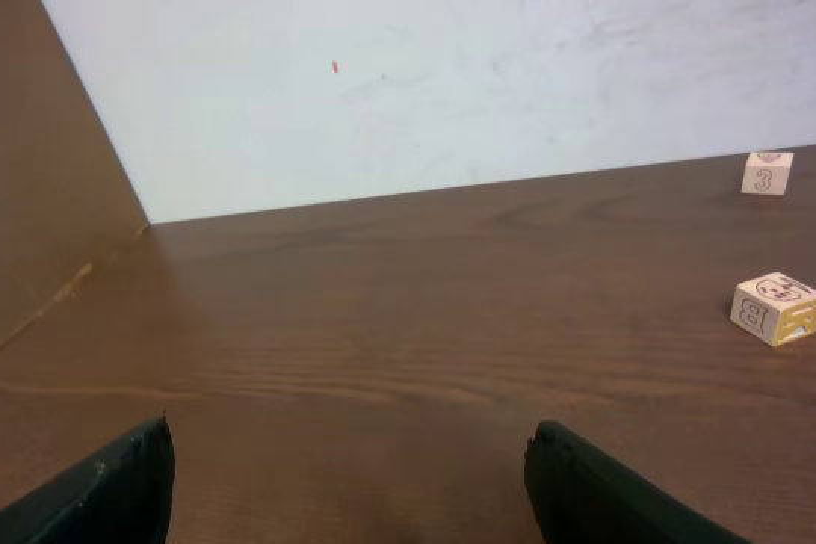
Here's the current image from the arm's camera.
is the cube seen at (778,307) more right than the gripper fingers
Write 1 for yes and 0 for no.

1

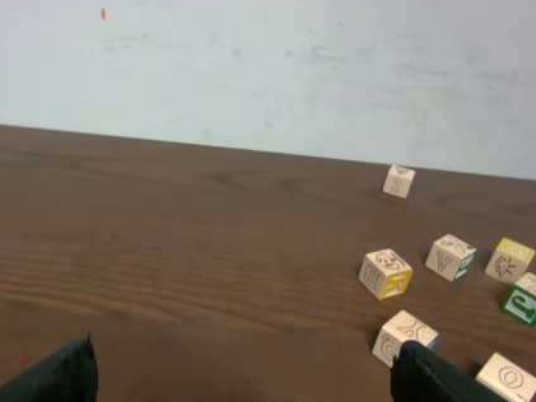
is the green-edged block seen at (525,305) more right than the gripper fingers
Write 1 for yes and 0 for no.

1

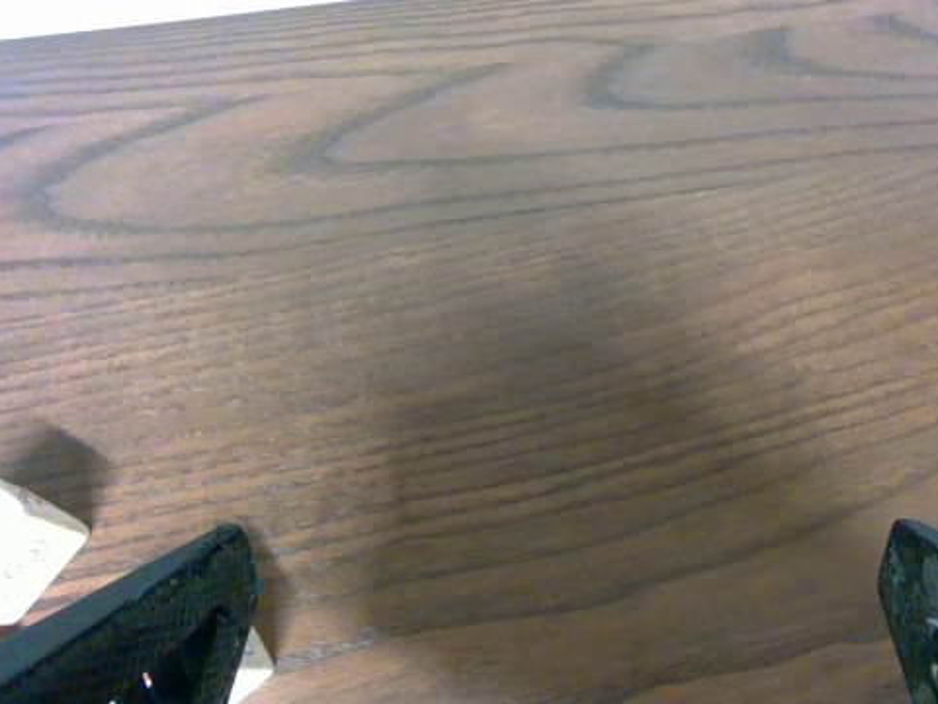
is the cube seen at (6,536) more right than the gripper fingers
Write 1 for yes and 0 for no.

0

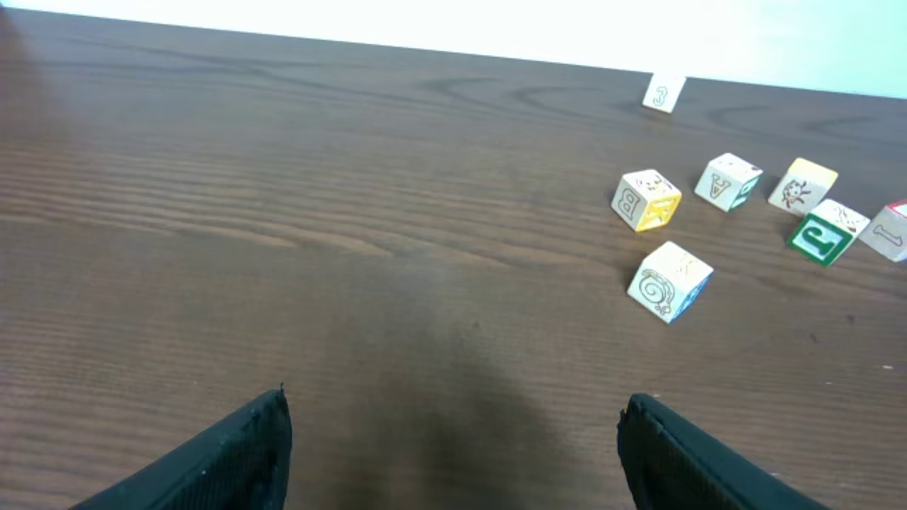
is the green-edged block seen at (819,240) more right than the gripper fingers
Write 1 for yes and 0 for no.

1

